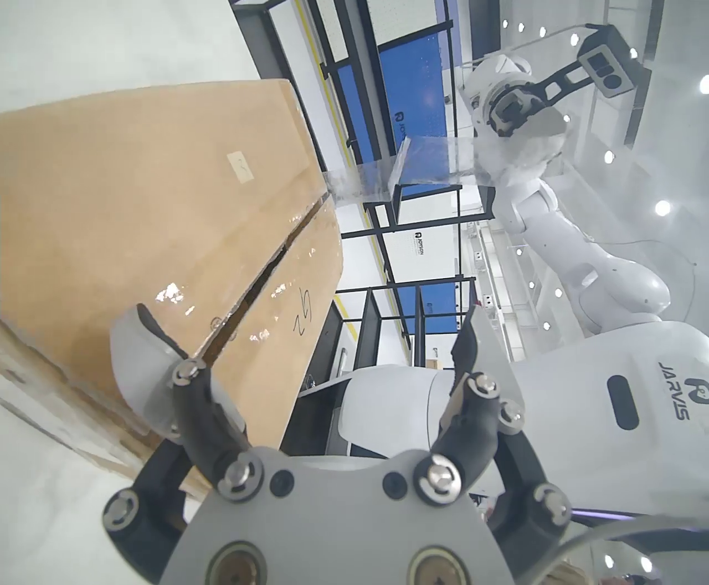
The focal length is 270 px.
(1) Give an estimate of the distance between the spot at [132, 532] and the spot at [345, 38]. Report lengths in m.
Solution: Best guess: 0.90 m.
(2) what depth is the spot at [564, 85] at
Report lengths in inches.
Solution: Close to 12 in.
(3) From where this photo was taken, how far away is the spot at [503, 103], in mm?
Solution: Somewhere near 301 mm.
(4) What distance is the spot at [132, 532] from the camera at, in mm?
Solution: The spot at [132, 532] sits about 56 mm away.
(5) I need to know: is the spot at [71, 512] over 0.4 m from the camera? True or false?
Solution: false
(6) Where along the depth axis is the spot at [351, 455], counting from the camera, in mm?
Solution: 564 mm, roughly.
